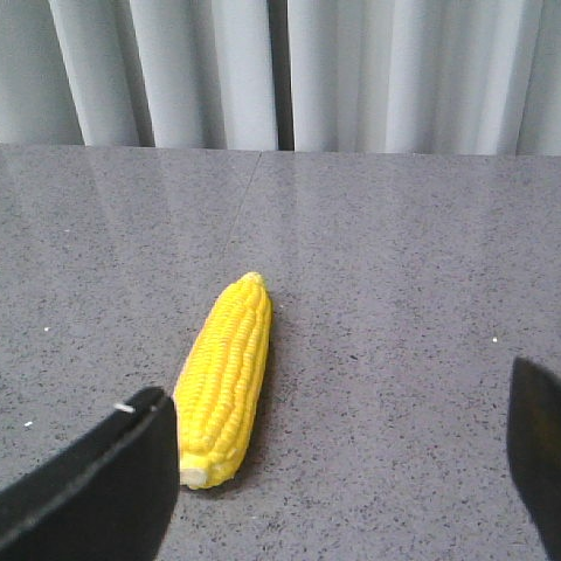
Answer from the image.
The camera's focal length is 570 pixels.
Operator: will need to grip the corn, how wide is it
No need to be exact. Reply in plain English.
Robot: My estimate is 5 cm.
